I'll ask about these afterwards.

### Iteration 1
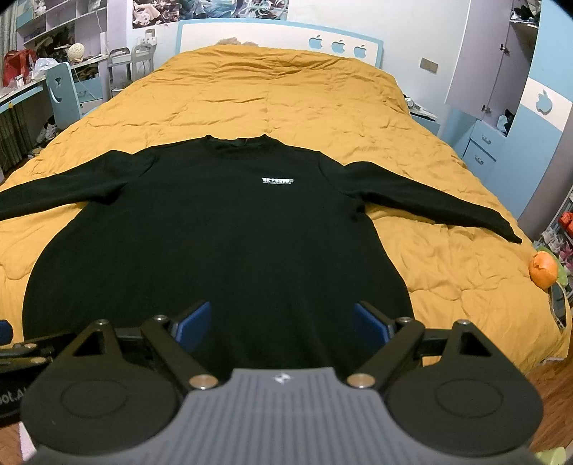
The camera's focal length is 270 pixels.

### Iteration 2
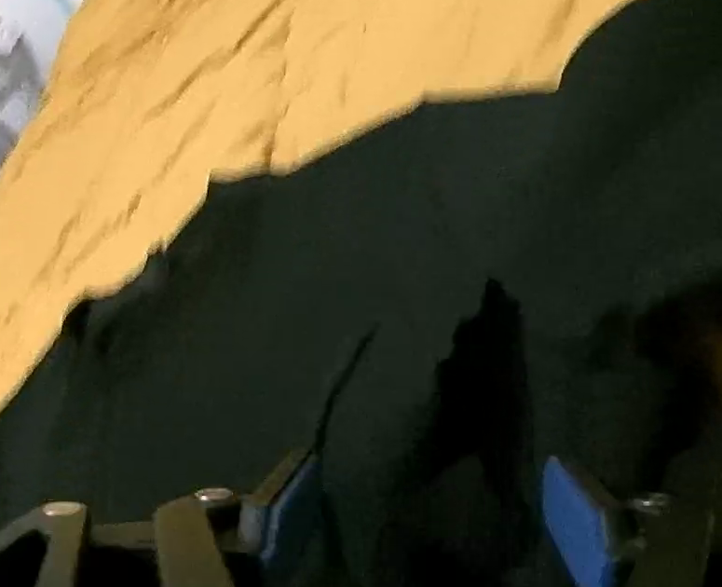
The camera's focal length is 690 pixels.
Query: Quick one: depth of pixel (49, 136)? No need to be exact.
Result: The distance between the lens and pixel (49, 136) is 127 cm.
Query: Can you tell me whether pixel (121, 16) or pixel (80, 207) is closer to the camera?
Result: Of pixel (121, 16) and pixel (80, 207), the shallower in depth is pixel (80, 207).
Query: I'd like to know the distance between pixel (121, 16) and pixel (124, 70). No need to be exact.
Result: The vector from pixel (121, 16) to pixel (124, 70) has a length of 18 cm.
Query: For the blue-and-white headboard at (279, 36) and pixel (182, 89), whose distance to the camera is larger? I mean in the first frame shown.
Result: For the blue-and-white headboard at (279, 36) versus pixel (182, 89), the deeper object is the blue-and-white headboard at (279, 36).
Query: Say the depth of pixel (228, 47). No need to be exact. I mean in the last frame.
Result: The distance between the lens and pixel (228, 47) is 88 cm.
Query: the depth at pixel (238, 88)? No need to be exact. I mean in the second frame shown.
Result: Measured from the camera, pixel (238, 88) is 67 cm away.
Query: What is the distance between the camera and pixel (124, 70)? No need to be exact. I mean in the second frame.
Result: The z-distance from the camera to pixel (124, 70) is 124 cm.
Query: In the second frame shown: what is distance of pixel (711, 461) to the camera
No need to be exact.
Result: From the lens, pixel (711, 461) is about 14 cm away.
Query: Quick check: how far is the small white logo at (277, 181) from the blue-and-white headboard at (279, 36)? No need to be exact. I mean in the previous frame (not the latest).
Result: Straight-line distance, the small white logo at (277, 181) to the blue-and-white headboard at (279, 36): 166 cm.
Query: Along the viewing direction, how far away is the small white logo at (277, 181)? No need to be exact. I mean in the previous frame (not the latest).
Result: Measured from the camera, the small white logo at (277, 181) is 57 cm away.
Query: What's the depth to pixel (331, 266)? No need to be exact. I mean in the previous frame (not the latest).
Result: Judging by eye, pixel (331, 266) is 41 cm from the camera.
